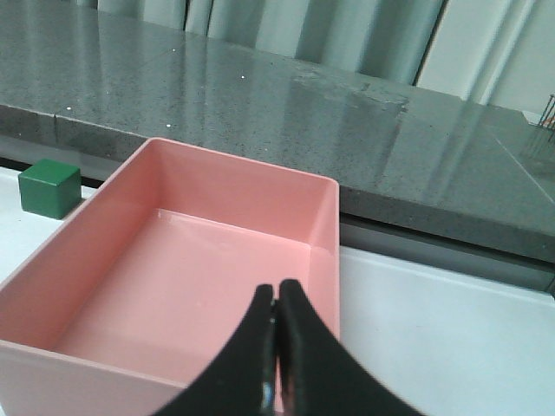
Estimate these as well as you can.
Measured in 3D, the distance from the spot at pixel [119, 282] to the spot at pixel [363, 212] is 30.7 cm.
The camera sees the spot at pixel [363, 212] at a depth of 55.7 cm.
Out of the spot at pixel [545, 113] and the spot at pixel [20, 150], the one further from the camera is the spot at pixel [545, 113].
The Euclidean distance from the spot at pixel [20, 150] to the spot at pixel [65, 403] measures 41.2 cm.
Seen from the camera, the spot at pixel [119, 282] lies at a depth of 44.5 cm.
The distance from the camera to the spot at pixel [65, 403] is 28.1 cm.
In this image, the depth of the spot at pixel [512, 94] is roughly 110.6 cm.
